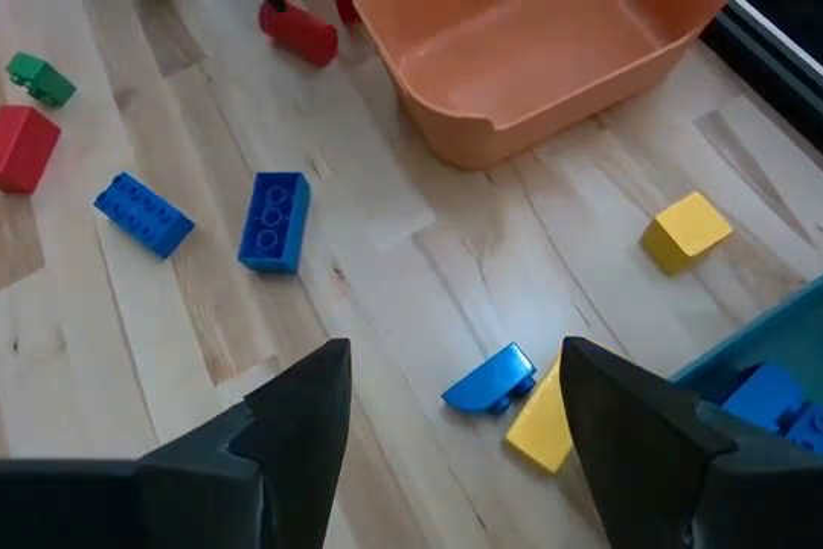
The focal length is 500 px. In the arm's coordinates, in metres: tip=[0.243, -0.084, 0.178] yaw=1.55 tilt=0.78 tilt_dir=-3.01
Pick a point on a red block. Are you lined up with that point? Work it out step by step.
Red block: pixel (8, 165)
Where the gripper would land if lowered vertically: (473, 440)
Offset right in the image ≈ -0.331 m
Offset up in the image ≈ 0.192 m
Image right, in the arm's axes = (cos(yaw), sin(yaw)) = (cos(1.55), sin(1.55)) = (0.021, 1.000)
Image up, in the arm's axes = (-sin(yaw), cos(yaw)) = (-1.000, 0.021)
Move = offset right * image right + offset up * image up = -0.331 * (0.021, 1.000) + 0.192 * (-1.000, 0.021) = (-0.199, -0.327) m
Target = tip + move = (0.243, -0.084) + (-0.199, -0.327) = (0.044, -0.411) m
Length of the move = sqrt((-0.199)^2 + (-0.327)^2) = 0.383 m
Lined up (within 0.02 m)? 0.383 >= 0.02, so no
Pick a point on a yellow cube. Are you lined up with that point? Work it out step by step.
Yellow cube: pixel (689, 227)
Where the gripper would land if lowered vertically: (473, 440)
Offset right in the image ≈ 0.125 m
Offset up in the image ≈ 0.107 m
Image right, in the arm's axes = (cos(yaw), sin(yaw)) = (cos(1.55), sin(1.55)) = (0.021, 1.000)
Image up, in the arm's axes = (-sin(yaw), cos(yaw)) = (-1.000, 0.021)
Move = offset right * image right + offset up * image up = 0.125 * (0.021, 1.000) + 0.107 * (-1.000, 0.021) = (-0.104, 0.127) m
Target = tip + move = (0.243, -0.084) + (-0.104, 0.127) = (0.139, 0.043) m
Length of the move = sqrt((-0.104)^2 + 0.127^2) = 0.164 m
Lined up (within 0.02 m)? 0.164 >= 0.02, so no
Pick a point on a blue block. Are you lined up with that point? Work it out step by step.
Blue block: pixel (136, 208)
Where the gripper would land if lowered vertically: (473, 440)
Offset right in the image ≈ -0.223 m
Offset up in the image ≈ 0.152 m
Image right, in the arm's axes = (cos(yaw), sin(yaw)) = (cos(1.55), sin(1.55)) = (0.021, 1.000)
Image up, in the arm's axes = (-sin(yaw), cos(yaw)) = (-1.000, 0.021)
Move = offset right * image right + offset up * image up = -0.223 * (0.021, 1.000) + 0.152 * (-1.000, 0.021) = (-0.157, -0.220) m
Target = tip + move = (0.243, -0.084) + (-0.157, -0.220) = (0.086, -0.304) m
Length of the move = sqrt((-0.157)^2 + (-0.220)^2) = 0.270 m
Lined up (within 0.02 m)? 0.270 >= 0.02, so no
